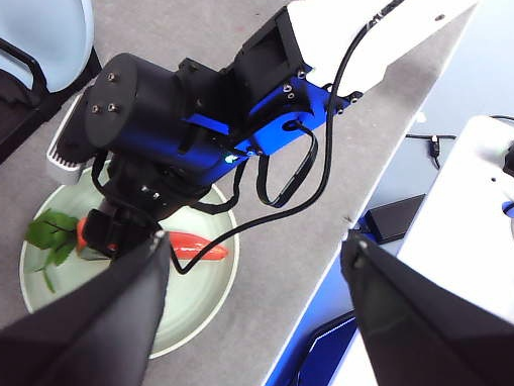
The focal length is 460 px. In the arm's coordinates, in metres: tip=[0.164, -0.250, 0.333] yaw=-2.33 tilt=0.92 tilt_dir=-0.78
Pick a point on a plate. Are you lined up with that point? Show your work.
Plate: pixel (195, 298)
Spot straight below the gripper: (247, 380)
Offset right in the picture ≈ -0.050 m
Offset up in the picture ≈ 0.067 m
Picture right, in the arm's axes = (cos(yaw), sin(yaw)) = (cos(-2.33), sin(-2.33)) = (-0.688, -0.725)
Picture up, in the arm's axes = (-sin(yaw), cos(yaw)) = (0.725, -0.688)
Move = offset right · picture right + offset up · picture up = -0.050 · (-0.688, -0.725) + 0.067 · (0.725, -0.688) = (0.083, -0.010) m
New position = tip + move = (0.164, -0.250) + (0.083, -0.010) = (0.247, -0.260) m
Distance to move = √(0.083² + (-0.010)²) = 0.084 m
Lined up (within 0.02 m)? 0.084 ≥ 0.02, so no
